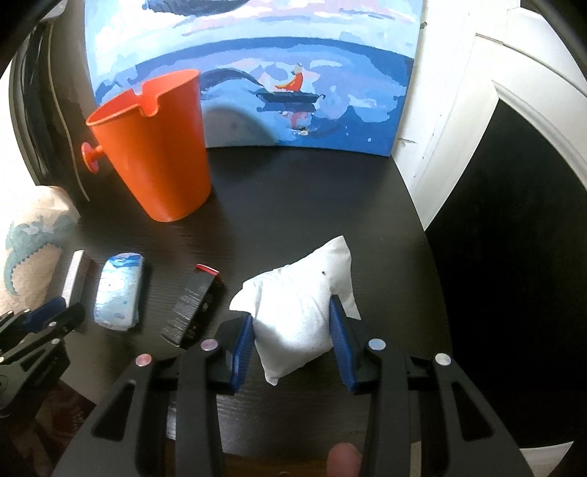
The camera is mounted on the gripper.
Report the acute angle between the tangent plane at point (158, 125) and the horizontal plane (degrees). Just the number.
81
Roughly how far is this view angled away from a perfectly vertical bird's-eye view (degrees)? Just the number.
36
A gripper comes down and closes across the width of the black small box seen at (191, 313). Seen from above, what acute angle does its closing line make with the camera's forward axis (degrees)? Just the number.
70
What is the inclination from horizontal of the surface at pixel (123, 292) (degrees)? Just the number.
1
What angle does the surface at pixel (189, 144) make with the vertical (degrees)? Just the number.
6
